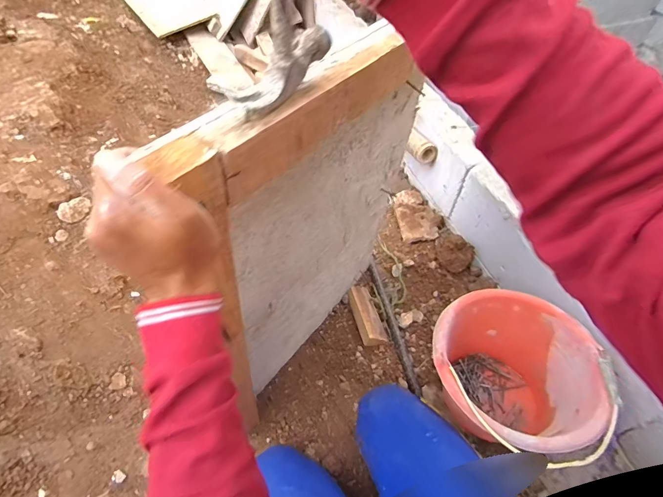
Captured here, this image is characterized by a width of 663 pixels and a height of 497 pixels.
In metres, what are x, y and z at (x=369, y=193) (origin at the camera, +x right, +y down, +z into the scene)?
(0.070, -0.107, 0.743)

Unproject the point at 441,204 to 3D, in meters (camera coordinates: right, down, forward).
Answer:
(0.334, -0.135, 1.216)

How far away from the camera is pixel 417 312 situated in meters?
1.005

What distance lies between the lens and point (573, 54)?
0.217 metres

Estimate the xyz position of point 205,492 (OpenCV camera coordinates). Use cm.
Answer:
(-8.8, 16.8, 25.2)

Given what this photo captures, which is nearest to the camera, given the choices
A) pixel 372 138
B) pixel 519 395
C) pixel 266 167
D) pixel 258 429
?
pixel 266 167

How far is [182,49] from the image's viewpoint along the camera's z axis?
70.48 inches

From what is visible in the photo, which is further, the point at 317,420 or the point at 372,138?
the point at 317,420

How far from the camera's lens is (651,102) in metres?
0.228

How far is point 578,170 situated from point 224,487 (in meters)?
0.314

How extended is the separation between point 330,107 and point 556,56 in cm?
20.1

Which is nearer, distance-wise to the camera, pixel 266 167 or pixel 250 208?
pixel 266 167

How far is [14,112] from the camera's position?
3.232 feet

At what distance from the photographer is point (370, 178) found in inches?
27.57

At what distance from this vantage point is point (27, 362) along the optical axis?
670mm

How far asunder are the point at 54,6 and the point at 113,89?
864 mm

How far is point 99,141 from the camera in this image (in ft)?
3.379

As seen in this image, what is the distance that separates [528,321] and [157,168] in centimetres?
82.6

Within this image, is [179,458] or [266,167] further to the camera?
[266,167]

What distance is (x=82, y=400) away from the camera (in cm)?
69.5

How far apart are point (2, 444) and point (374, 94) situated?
80.7 centimetres

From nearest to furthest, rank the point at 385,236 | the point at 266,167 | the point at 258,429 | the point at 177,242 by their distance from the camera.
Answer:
the point at 177,242
the point at 266,167
the point at 258,429
the point at 385,236

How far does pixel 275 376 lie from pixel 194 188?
685mm
